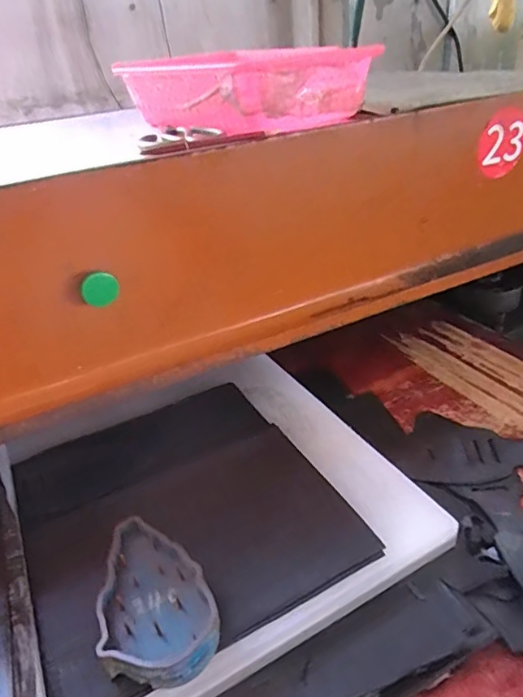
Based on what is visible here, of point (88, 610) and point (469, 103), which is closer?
point (88, 610)

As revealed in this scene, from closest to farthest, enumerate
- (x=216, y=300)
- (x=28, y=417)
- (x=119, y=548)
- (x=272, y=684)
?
(x=272, y=684) < (x=119, y=548) < (x=28, y=417) < (x=216, y=300)

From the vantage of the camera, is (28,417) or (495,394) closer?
(28,417)

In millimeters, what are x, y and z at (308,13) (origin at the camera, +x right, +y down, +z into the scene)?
(220, -1578, 2450)

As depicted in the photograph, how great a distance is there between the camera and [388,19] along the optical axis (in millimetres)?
2373

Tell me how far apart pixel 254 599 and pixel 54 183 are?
0.436 meters

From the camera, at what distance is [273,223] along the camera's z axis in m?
0.651

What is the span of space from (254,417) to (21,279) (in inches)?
12.95

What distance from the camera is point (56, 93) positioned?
94.45 inches

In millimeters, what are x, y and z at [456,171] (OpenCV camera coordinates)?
(283, -256, 752)

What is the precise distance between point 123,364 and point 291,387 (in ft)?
0.744

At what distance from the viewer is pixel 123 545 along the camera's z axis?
1.666 ft

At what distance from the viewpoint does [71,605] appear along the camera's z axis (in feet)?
1.545

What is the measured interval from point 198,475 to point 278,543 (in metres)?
0.136

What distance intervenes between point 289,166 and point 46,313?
32.4 cm

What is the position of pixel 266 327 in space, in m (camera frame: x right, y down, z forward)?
(0.007, -0.027, 0.689)

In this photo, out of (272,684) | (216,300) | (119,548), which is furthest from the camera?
(216,300)

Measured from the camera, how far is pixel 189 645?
15.83 inches

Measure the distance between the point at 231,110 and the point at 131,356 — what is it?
0.310 m

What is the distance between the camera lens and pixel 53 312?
56.5cm

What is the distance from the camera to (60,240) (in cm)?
53.1

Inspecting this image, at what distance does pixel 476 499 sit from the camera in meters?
0.586
